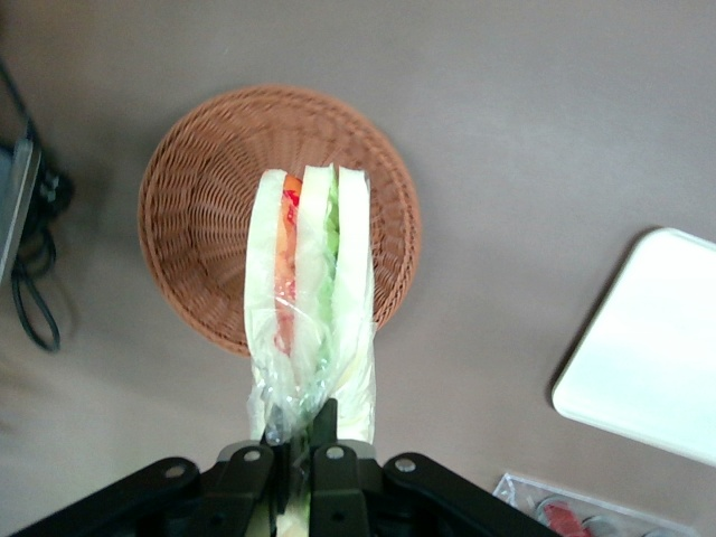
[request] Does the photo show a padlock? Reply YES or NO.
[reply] NO.
